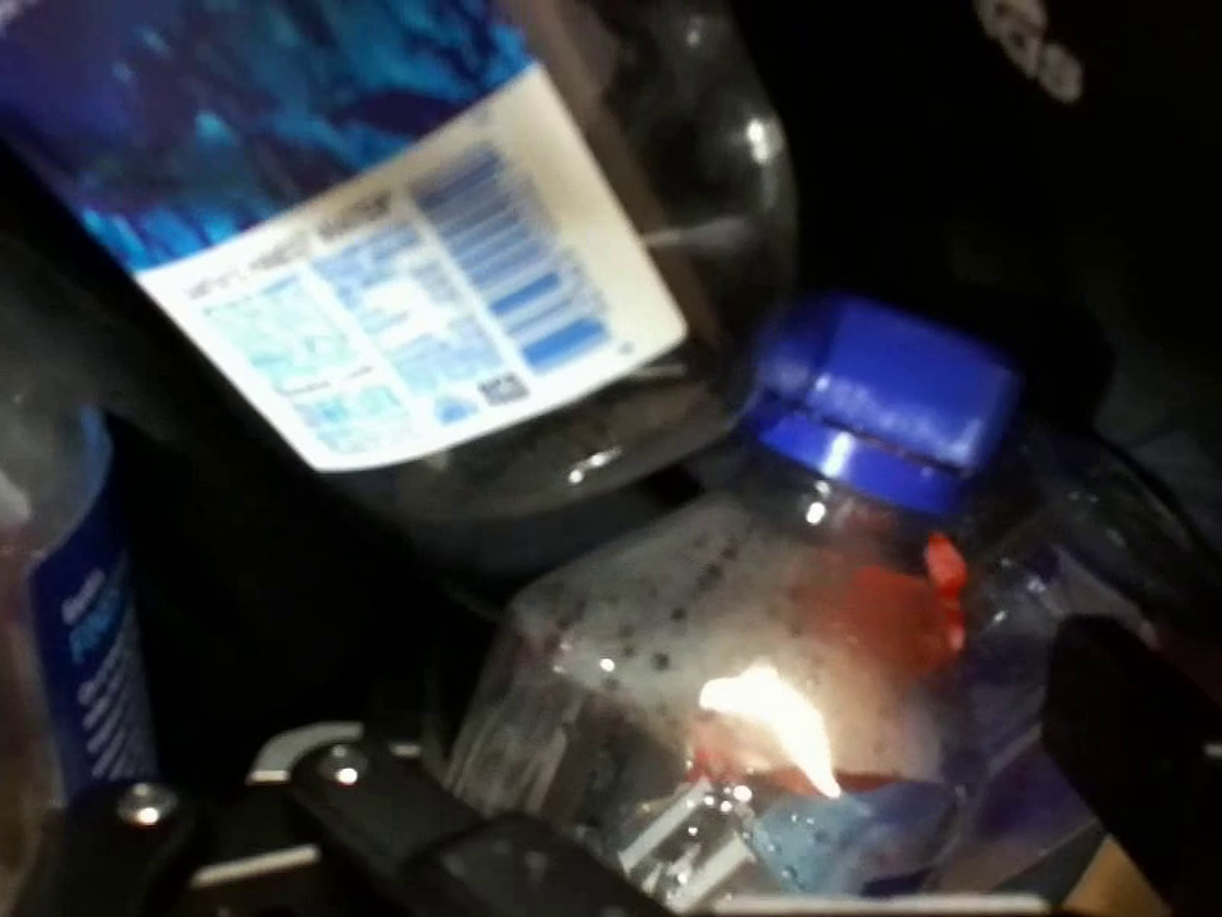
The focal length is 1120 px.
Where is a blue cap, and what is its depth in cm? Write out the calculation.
Position in the image: (886, 392)
Endpoints: (846, 483), (911, 316)
Span in pixels = sqrt((911 - 846)**2 + (483 - 316)**2) = 179 px
True span ~ 2.3 cm
Depth = focal length * true span / span in pixels = 1120 * 2.3 / 179 = 14.4 cm
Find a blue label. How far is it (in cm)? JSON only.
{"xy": [80, 578], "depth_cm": 12.4}
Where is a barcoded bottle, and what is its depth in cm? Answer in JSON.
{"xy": [397, 311], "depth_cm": 11.8}
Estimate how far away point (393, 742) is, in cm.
12.5
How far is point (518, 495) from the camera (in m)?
0.142
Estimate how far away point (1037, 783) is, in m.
0.180
